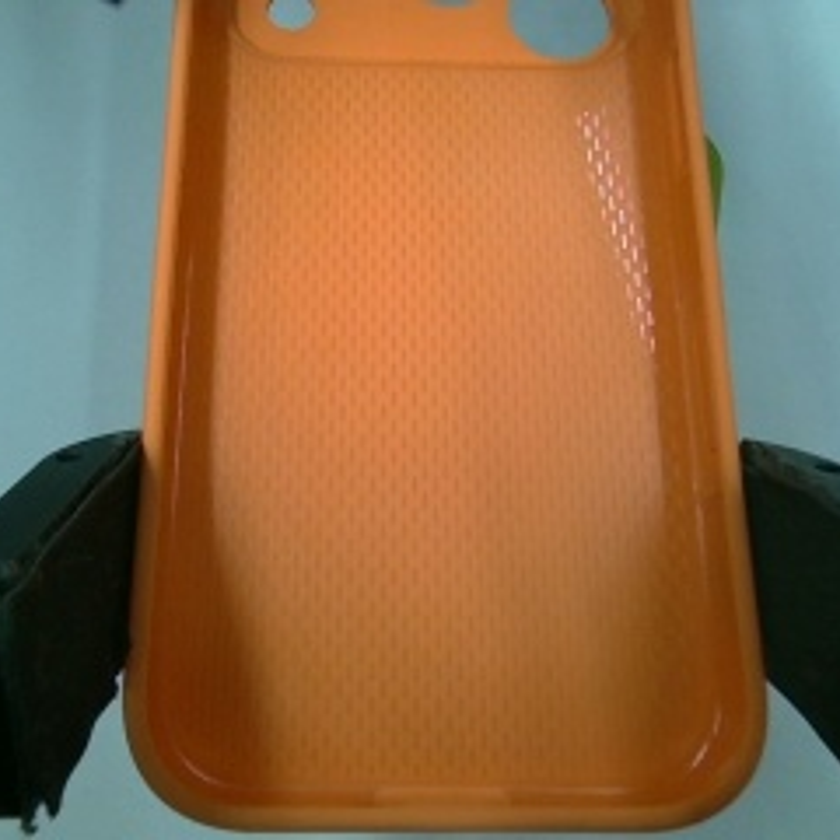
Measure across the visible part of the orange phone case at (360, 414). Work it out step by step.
Real size ≈ 6.4 cm
Edge pixels: (145, 414), (733, 414)
Size in pixels = 733 − 145 = 588 px
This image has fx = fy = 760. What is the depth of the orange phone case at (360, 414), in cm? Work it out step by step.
Distance = focal length × real size / size in pixels = 760 × 6.4 / 588 = 8.3 cm
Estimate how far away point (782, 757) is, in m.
0.17
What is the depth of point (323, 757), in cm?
7.9
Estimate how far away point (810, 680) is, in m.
0.07
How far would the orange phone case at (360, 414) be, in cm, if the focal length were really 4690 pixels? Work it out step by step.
Distance = focal length × real size / size in pixels = 4690 × 6.4 / 588 = 51.0 cm
